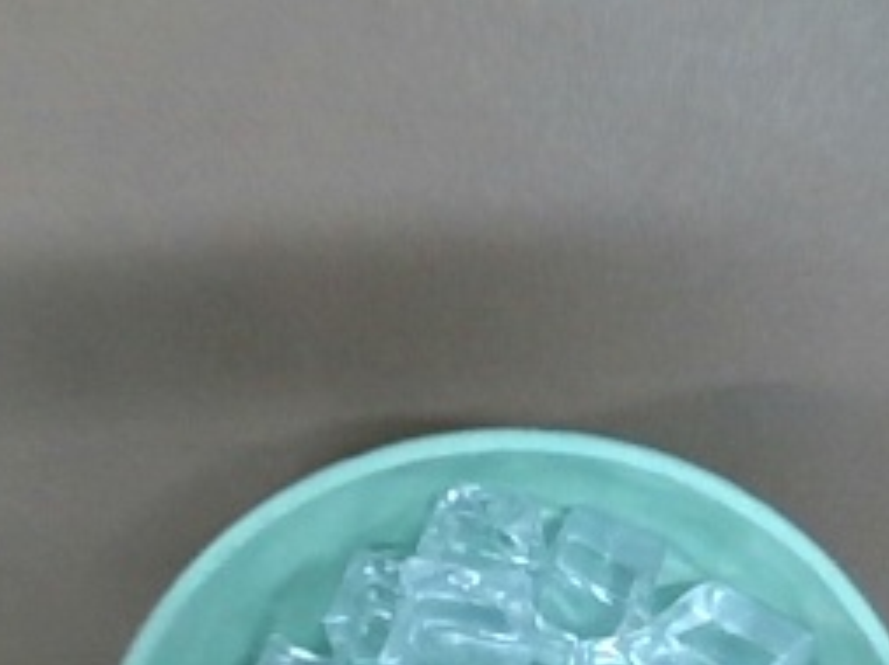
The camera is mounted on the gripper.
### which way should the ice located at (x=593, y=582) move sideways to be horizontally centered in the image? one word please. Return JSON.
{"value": "left"}

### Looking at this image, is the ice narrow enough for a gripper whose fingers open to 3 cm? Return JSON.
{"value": true}

